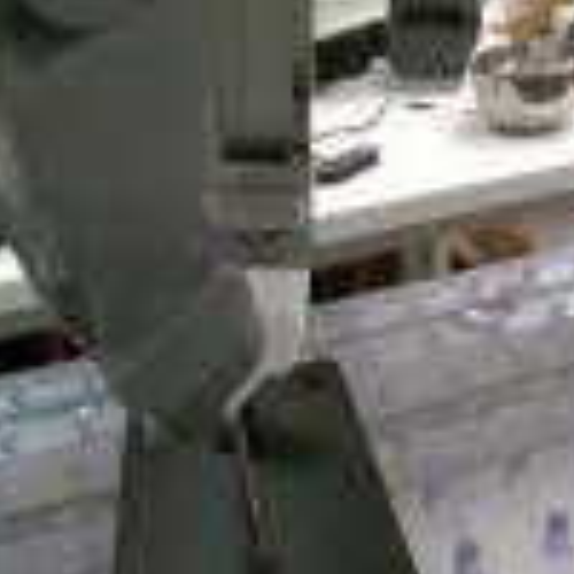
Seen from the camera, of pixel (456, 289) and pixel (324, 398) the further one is pixel (456, 289).
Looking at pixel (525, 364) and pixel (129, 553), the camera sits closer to pixel (129, 553).
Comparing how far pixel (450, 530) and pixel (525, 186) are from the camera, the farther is pixel (525, 186).
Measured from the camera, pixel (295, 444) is 23.1 cm away.
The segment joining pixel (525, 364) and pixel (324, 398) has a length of 7.2 cm.
